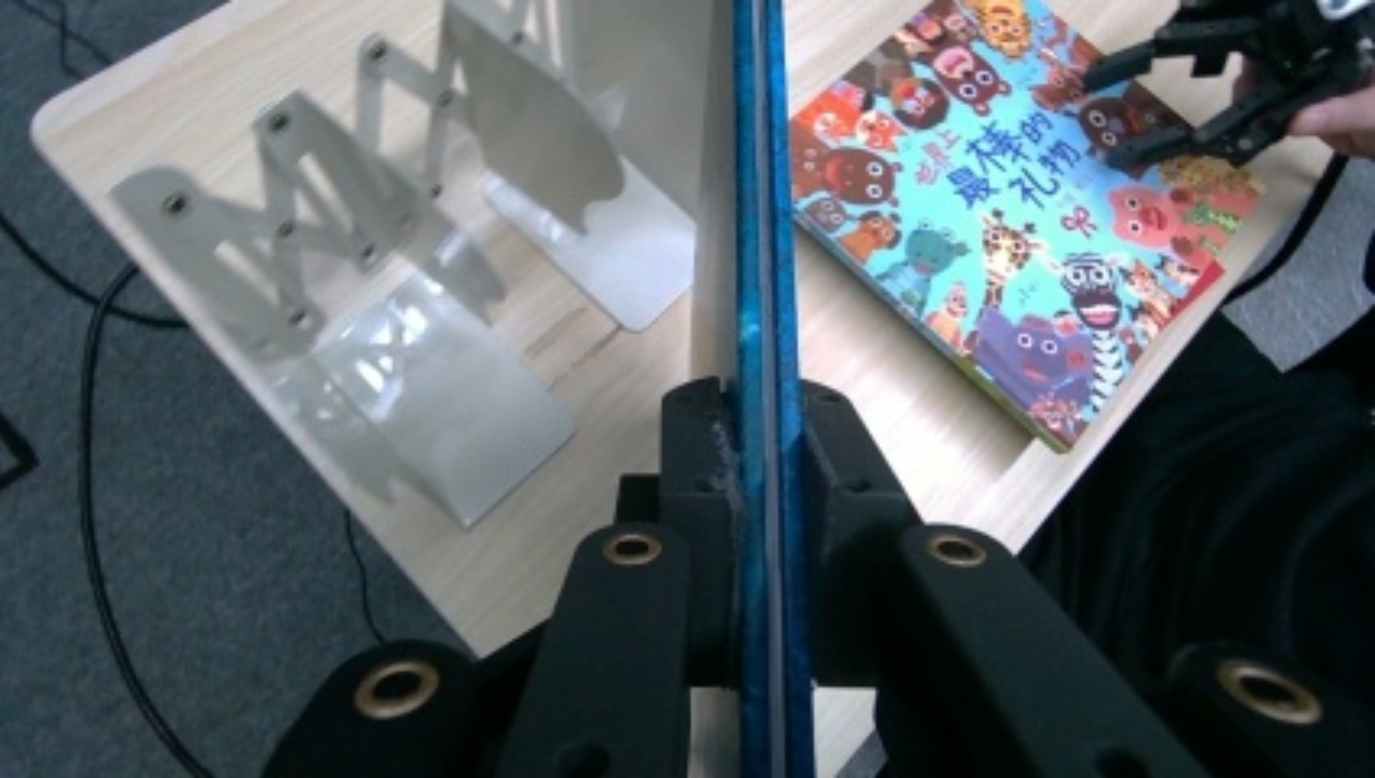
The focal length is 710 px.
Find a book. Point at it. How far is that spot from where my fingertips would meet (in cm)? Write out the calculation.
Where the fingertips would meet: at (747, 435), depth: about 11.4 cm
Book: at (1039, 254), depth: about 43.8 cm
Forward = object depth - fingertip depth = 43.8 - 11.4 = 32.4 cm
Right of the fingertips: about 21.0 cm
Down from the fingertips: about -9.2 cm
Straight-line distance = sqrt(forward^2 + right^2 + down^2) = sqrt(32.4^2 + 21.0^2 + (-9.2)^2) = 39.7 cm
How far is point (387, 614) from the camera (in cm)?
95.2
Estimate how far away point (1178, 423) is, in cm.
52.6
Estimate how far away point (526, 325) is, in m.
0.42
